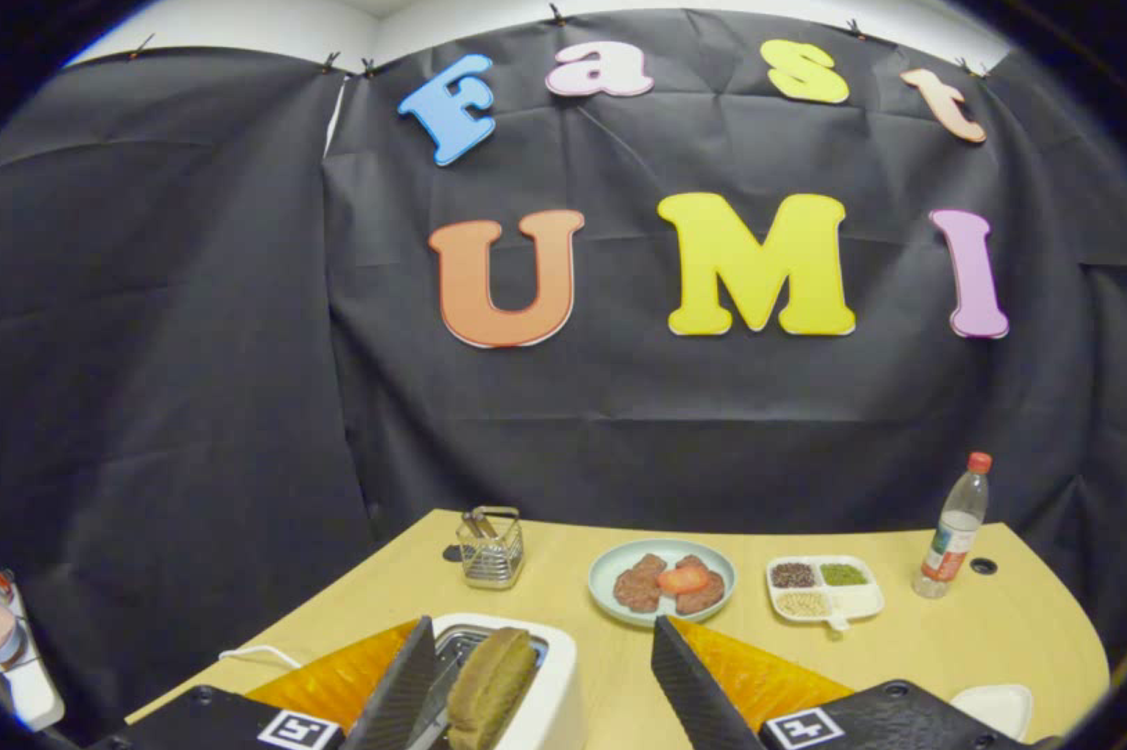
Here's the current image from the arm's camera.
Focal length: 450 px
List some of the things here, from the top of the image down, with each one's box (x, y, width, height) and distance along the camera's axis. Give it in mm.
1. blue letter: [397, 54, 99, 112], 742 mm
2. yellow letter: [658, 192, 198, 143], 667 mm
3. orange letter: [429, 210, 155, 139], 841 mm
4. metal wire basket: [457, 506, 66, 83], 563 mm
5. blue plate: [588, 538, 149, 89], 601 mm
6. brown meat patty: [613, 554, 53, 59], 550 mm
7. white divided dish: [766, 555, 119, 76], 444 mm

